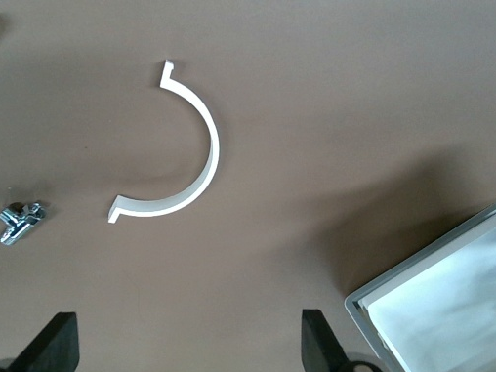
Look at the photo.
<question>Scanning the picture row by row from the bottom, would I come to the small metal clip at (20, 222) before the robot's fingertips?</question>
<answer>No.</answer>
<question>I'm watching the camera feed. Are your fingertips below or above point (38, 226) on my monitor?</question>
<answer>In the camera image, the fingertips are below point (38, 226).</answer>
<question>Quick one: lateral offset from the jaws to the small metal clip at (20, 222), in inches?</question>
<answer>Around 8 in to the left.</answer>
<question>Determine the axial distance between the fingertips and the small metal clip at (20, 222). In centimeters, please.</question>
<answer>26 cm in the pointing direction.</answer>
